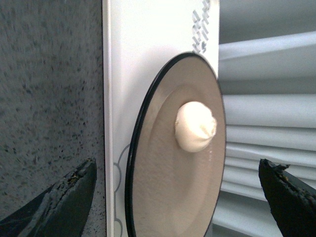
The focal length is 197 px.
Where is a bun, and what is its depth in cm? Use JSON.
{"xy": [196, 126], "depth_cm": 21.1}
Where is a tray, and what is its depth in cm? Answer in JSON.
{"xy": [143, 59], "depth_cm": 21.4}
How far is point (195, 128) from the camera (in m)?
0.210
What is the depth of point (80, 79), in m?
0.154
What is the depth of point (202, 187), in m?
0.280
